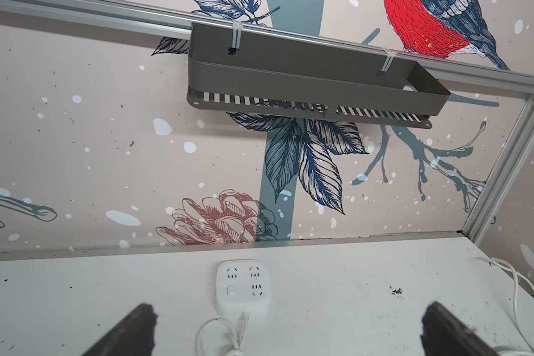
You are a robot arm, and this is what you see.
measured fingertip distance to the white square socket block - 43 centimetres.
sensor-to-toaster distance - Toaster not visible.
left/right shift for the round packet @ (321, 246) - No round packet in view.
